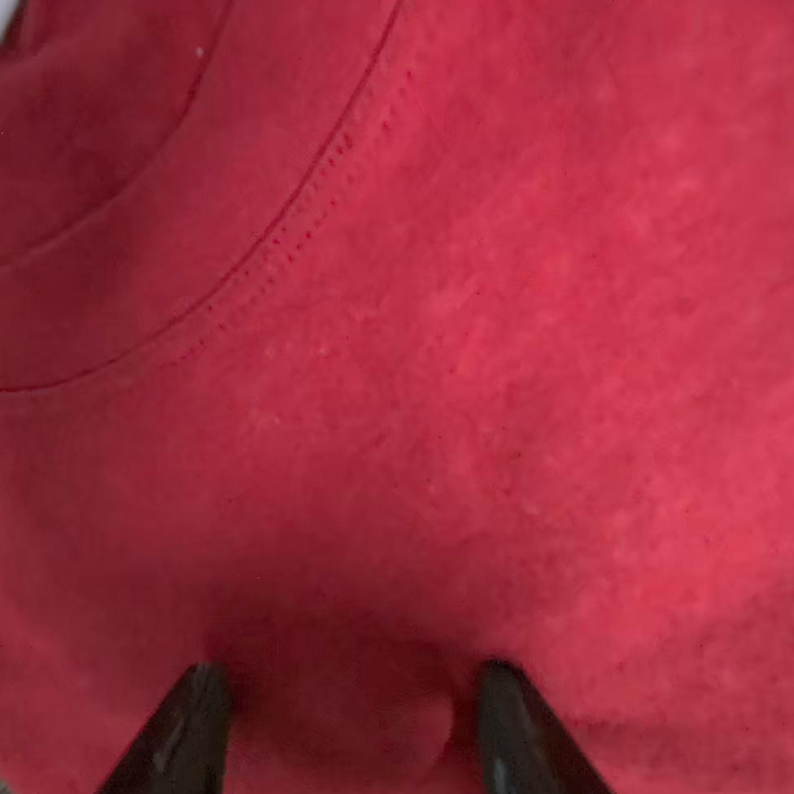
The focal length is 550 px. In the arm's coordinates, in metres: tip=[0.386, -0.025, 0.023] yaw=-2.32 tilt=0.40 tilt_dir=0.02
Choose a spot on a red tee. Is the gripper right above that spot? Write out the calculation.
Red tee: pixel (599, 329)
Spot straight below the gripper: (362, 675)
Gap right in the image ≈ 0.036 m
Gap up in the image ≈ 0.060 m
Image right, in the arm's axes = (cos(yaw), sin(yaw)) = (cos(-2.32), sin(-2.32)) = (-0.681, -0.732)
Image up, in the arm's axes = (-sin(yaw), cos(yaw)) = (0.732, -0.681)
Move = gap right × image right + gap up × image up = 0.036 × (-0.681, -0.732) + 0.060 × (0.732, -0.681) = (0.019, -0.067) m
New position = tip + move = (0.386, -0.025) + (0.019, -0.067) = (0.405, -0.092) m
Length of the move = √(0.019² + (-0.067)²) = 0.070 m
Lined up (within 0.02 m)? 0.070 ≥ 0.02, so no
